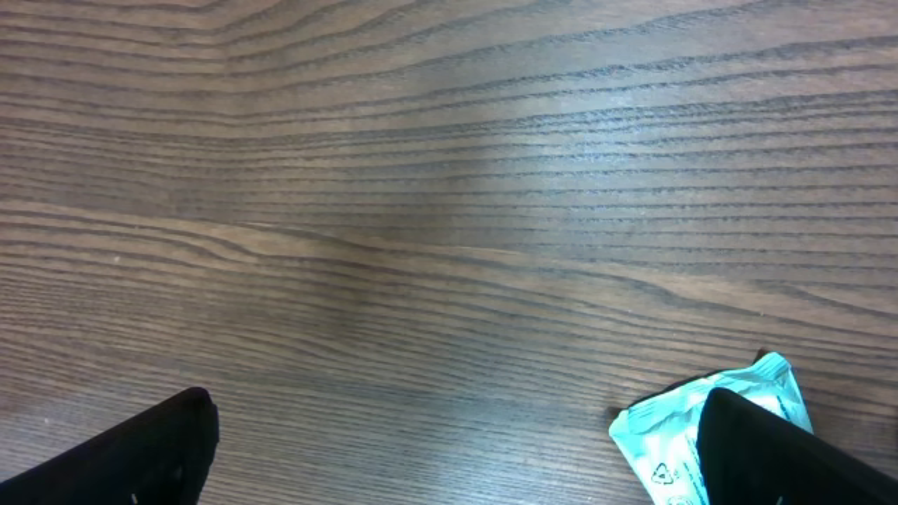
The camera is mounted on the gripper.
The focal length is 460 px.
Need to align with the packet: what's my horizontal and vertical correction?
9.6 cm right and 9.6 cm down.
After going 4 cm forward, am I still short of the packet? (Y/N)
Y.
